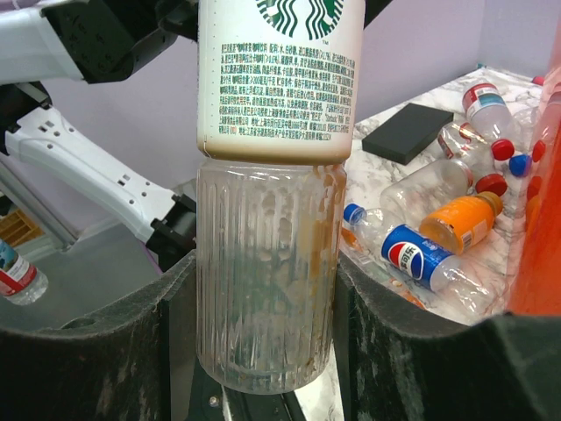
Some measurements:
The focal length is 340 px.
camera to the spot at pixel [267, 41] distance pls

Around 9.0 cm.

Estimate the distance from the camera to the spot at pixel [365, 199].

Around 58.8 cm.

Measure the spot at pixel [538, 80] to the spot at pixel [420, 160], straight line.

Around 35.0 cm.

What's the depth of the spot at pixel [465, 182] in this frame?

Around 49.5 cm.

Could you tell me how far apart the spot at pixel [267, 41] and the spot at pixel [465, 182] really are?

Around 48.7 cm.

